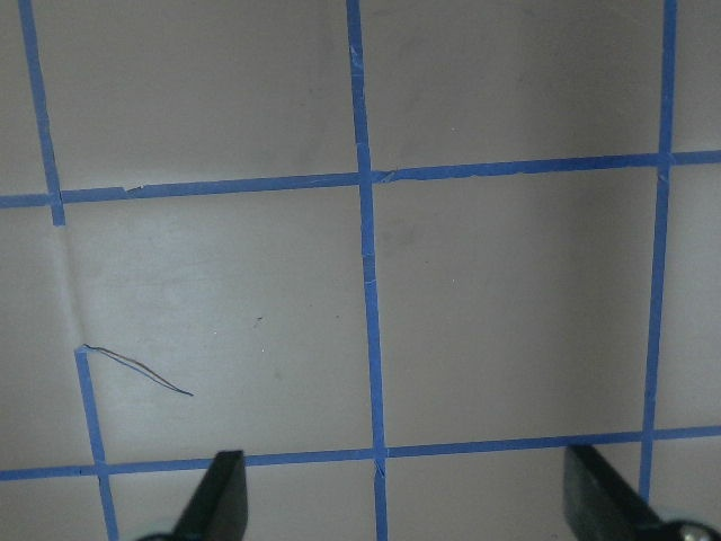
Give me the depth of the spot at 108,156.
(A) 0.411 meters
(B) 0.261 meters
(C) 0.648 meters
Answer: (A) 0.411 meters
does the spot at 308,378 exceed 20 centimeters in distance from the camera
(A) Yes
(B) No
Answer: (A) Yes
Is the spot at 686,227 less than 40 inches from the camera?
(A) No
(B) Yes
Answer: (B) Yes
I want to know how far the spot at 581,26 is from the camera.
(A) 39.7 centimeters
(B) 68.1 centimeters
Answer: (A) 39.7 centimeters
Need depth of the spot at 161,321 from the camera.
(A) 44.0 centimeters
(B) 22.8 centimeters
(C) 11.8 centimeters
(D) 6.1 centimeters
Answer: (A) 44.0 centimeters
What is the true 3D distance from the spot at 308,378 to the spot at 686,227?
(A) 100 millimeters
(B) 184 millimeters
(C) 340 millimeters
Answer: (C) 340 millimeters
